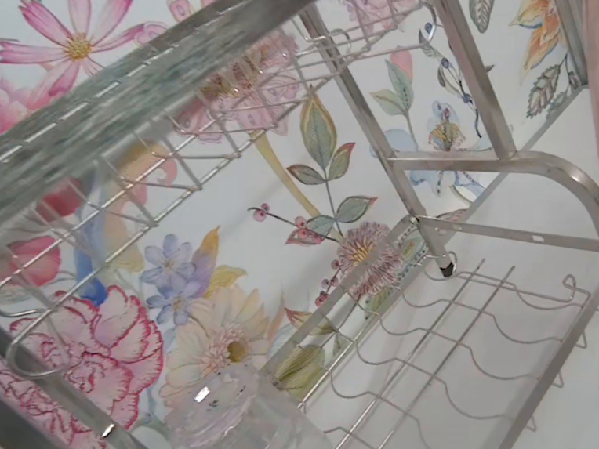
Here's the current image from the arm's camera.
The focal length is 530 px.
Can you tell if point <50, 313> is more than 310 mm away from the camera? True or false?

true

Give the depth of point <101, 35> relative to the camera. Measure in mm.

about 512 mm

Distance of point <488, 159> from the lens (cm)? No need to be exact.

about 40 cm

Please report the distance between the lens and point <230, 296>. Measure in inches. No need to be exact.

about 23 in

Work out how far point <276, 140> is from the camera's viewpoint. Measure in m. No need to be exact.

about 0.59 m

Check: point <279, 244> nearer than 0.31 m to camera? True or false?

false

